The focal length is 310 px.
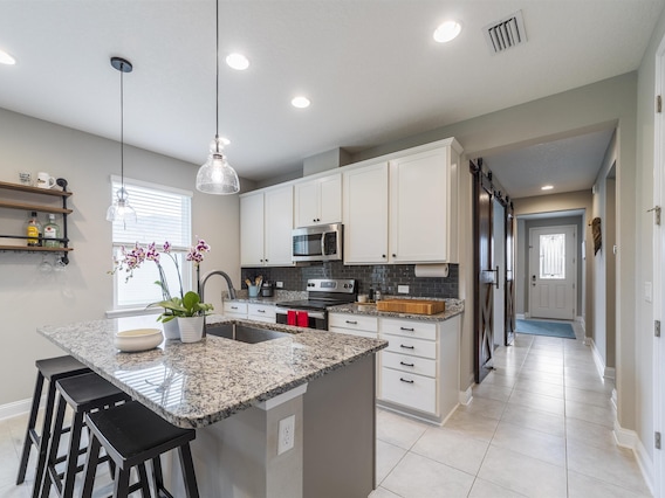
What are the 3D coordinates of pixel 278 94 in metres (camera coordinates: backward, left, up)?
(-2.53, 0.45, 1.27)

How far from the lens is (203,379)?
1.04 m

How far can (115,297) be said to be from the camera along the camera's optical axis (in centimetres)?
333

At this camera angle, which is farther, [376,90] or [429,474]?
[376,90]

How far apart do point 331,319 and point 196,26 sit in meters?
2.52

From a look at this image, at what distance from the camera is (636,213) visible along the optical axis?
2.24m

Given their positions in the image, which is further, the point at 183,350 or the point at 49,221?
the point at 49,221

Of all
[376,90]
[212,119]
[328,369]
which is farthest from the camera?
[212,119]

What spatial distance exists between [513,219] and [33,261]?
723 cm

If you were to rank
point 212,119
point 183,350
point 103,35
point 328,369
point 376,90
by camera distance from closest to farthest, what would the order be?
point 328,369 → point 183,350 → point 103,35 → point 376,90 → point 212,119

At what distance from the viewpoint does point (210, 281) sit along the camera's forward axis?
4.21 meters

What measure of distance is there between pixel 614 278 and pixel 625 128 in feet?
6.86

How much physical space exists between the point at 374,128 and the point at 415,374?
2.37m

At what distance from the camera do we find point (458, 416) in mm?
2766

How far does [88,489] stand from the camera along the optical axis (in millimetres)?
1131

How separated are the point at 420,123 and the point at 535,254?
6529 mm

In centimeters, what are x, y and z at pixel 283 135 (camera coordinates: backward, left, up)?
(-332, 53, 122)

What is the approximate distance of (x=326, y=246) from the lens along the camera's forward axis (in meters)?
3.59

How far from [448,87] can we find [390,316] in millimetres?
1926

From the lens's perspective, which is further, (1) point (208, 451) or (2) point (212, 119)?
(2) point (212, 119)

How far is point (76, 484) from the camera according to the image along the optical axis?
5.99 ft

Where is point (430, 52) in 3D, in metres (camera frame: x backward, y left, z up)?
(-2.05, -0.63, 1.29)

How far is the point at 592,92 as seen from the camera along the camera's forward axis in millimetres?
2438
